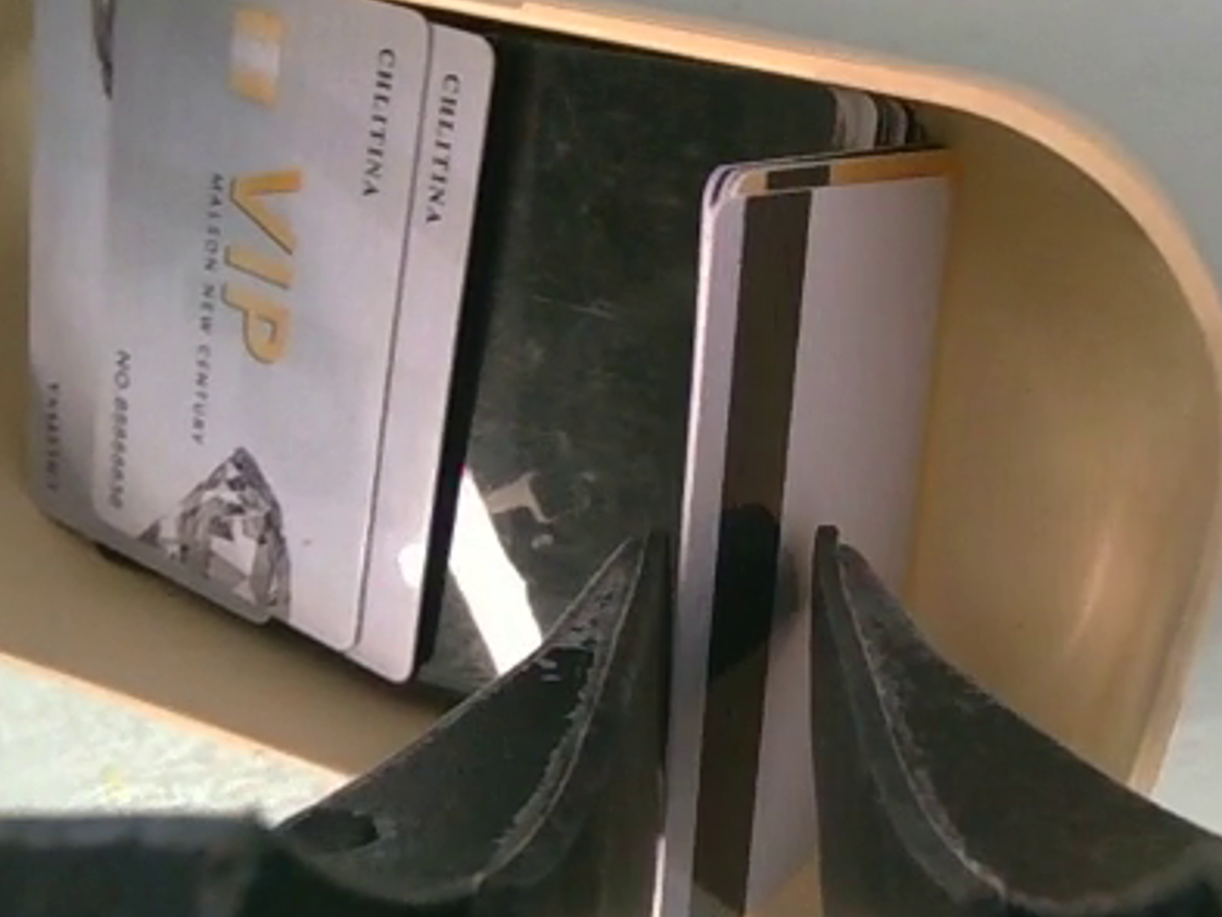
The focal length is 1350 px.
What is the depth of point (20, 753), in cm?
25.1
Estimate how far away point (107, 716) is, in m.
0.24
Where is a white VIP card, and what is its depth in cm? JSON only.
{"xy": [819, 303], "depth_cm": 14.0}
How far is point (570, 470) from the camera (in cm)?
16.6
